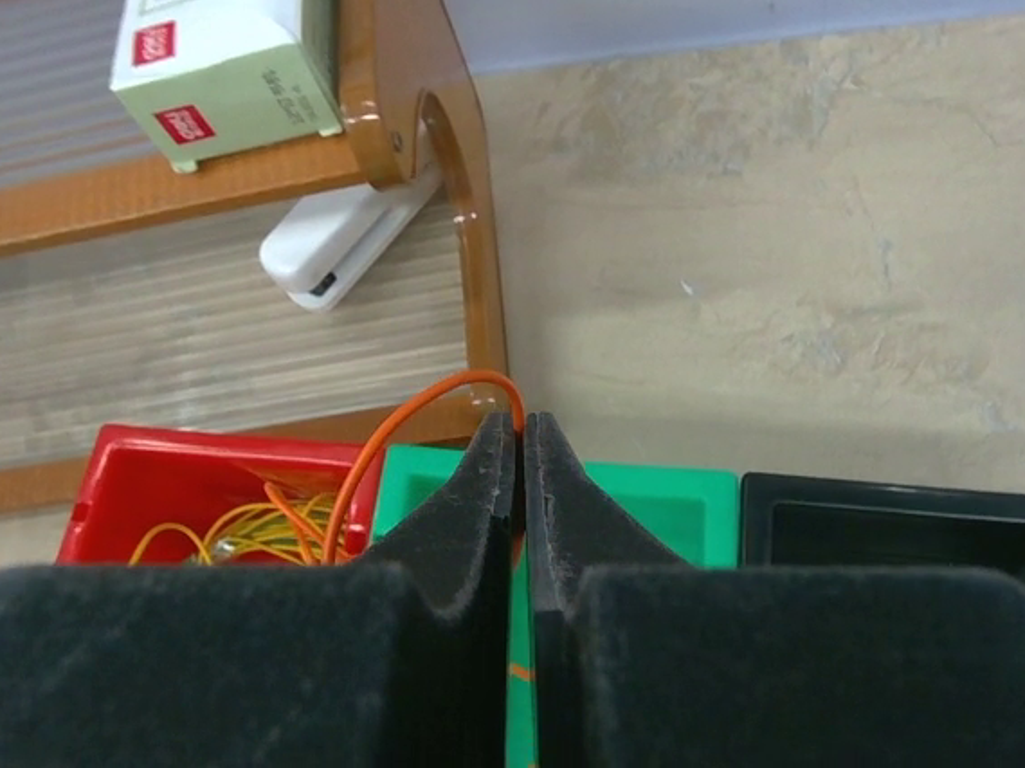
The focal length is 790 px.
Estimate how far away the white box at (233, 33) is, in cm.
21.9
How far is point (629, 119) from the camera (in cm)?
41.0
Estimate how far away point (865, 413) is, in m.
0.33
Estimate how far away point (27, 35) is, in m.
0.31
